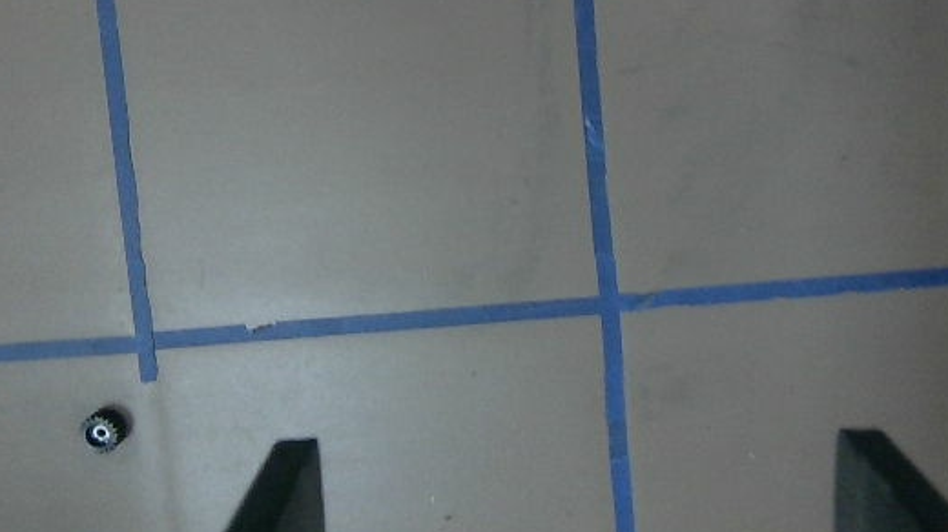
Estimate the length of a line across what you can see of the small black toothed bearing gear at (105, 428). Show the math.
True span ≈ 2.3 cm
Endpoints: (90, 444), (122, 412)
Span in pixels = √((122 - 90)² + (444 - 412)²) = 45 px
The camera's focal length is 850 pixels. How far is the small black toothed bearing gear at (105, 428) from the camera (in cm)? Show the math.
Distance from the camera = focal length · true span / span in pixels = 850 · 2.3 / 45 = 43.4 cm
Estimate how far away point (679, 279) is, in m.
0.44
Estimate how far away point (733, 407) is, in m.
0.44
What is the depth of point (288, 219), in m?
0.44
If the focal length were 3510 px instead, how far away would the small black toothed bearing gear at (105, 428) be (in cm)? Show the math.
Distance from the camera = focal length · true span / span in pixels = 3510 · 2.3 / 45 = 179.4 cm
